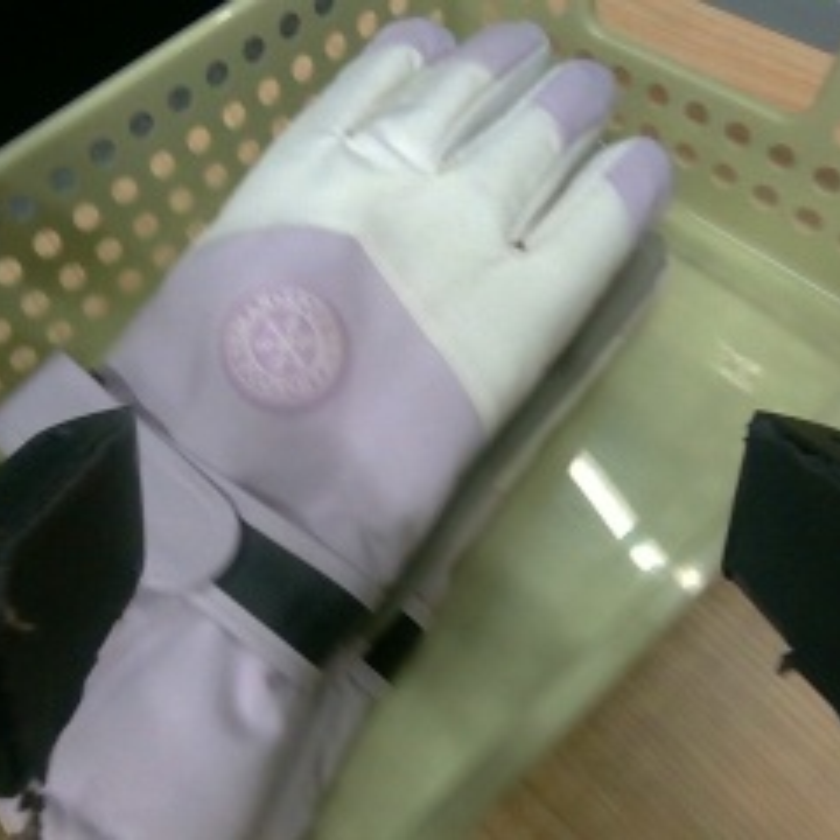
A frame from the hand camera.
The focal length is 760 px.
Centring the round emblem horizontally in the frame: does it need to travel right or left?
Right
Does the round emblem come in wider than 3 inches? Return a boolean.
False
